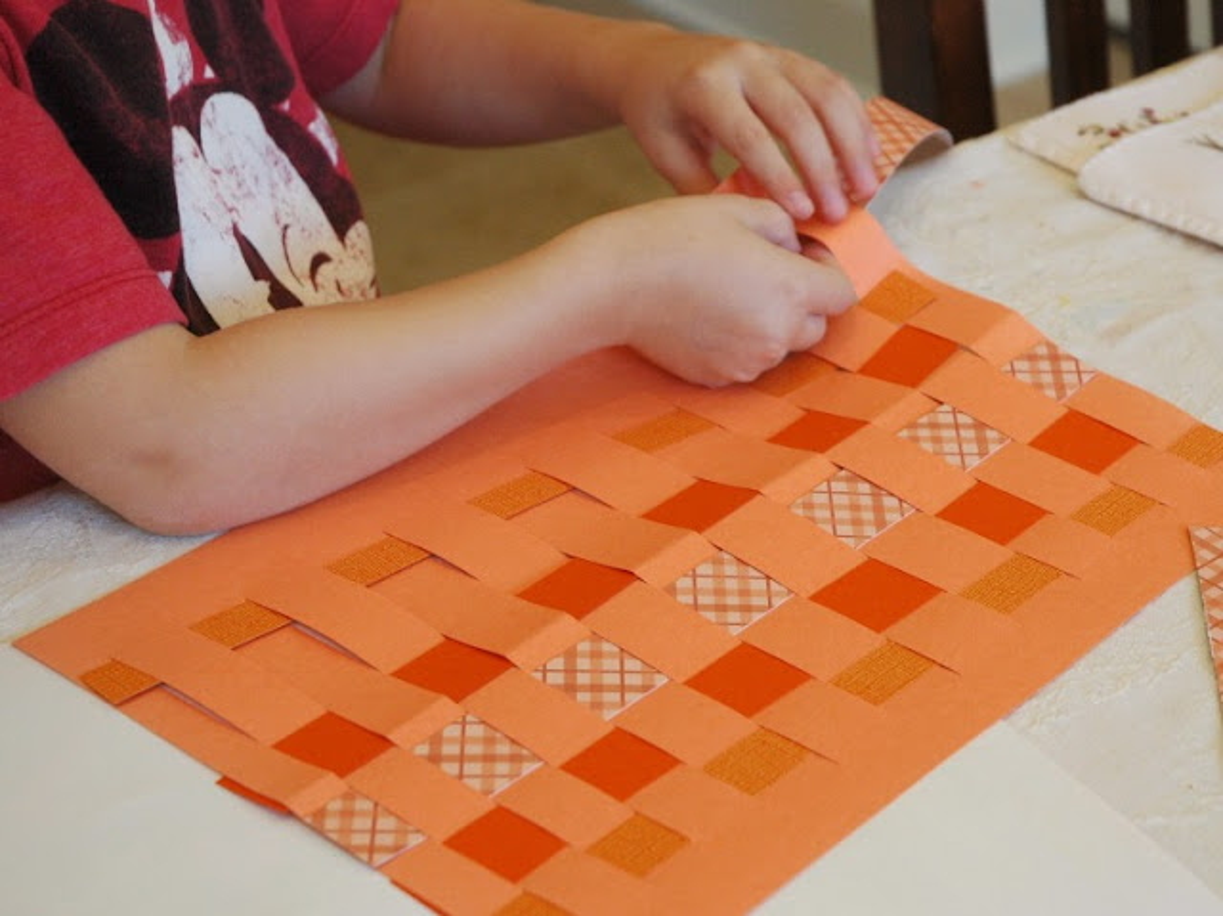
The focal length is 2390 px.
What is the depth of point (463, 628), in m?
0.732
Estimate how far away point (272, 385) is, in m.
0.788
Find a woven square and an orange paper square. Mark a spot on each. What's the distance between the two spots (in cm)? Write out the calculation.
Woven square: at (600, 676), depth ~ 70.7 cm
Orange paper square: at (876, 595), depth ~ 72.0 cm
Gap across the image ~ 8.6 cm
Depth gap = 72.0 - 70.7 = 1.3 cm
Straight-line distance = sqrt(gap across the image**2 + depth gap**2) = sqrt(8.6**2 + 1.3**2) = 8.7 cm
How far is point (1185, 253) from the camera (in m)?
0.859
